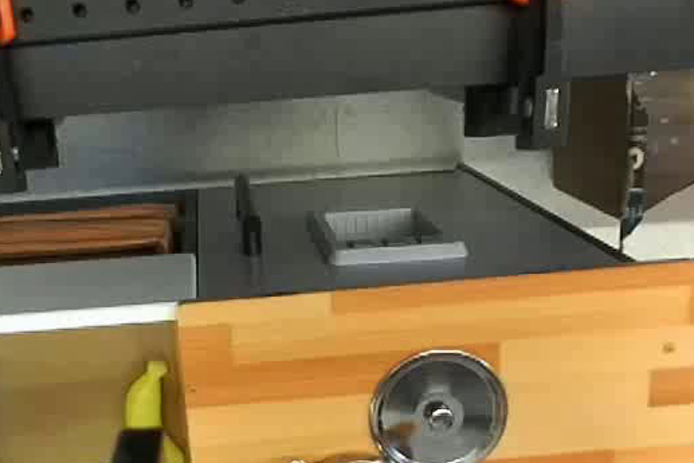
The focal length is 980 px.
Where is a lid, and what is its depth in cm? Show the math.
Location: (440, 405)
Edge pixels: (375, 394), (503, 427)
Apparent span = √((503 − 375)² + (427 − 394)²) = 132 px
True span ≈ 9.5 cm
Depth = focal length × true span ÷ apparent span = 980 × 9.5 ÷ 132 = 70.5 cm
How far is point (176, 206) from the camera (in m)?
1.03
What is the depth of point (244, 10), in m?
0.50
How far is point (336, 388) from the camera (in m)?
0.68
